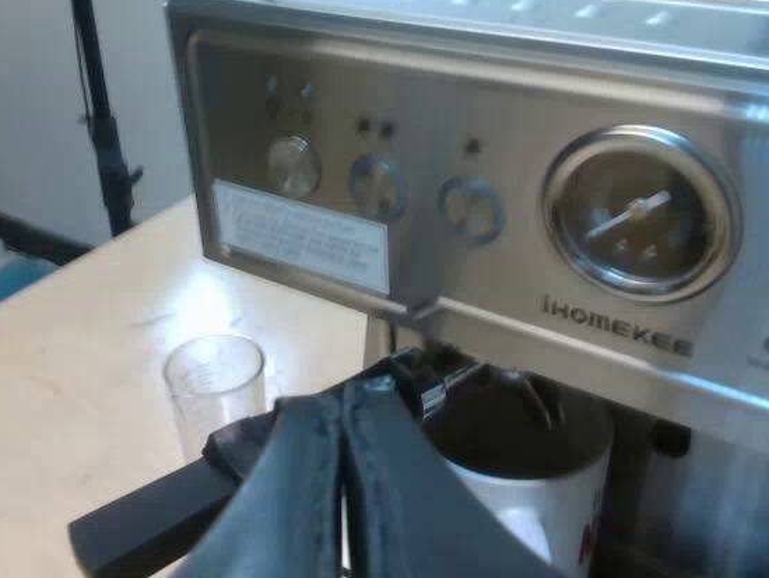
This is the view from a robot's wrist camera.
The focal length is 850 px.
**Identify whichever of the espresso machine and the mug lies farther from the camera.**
mug

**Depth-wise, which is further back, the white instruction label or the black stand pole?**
black stand pole

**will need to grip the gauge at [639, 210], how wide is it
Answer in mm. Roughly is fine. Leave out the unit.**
46

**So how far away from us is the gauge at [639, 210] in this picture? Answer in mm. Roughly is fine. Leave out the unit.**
211

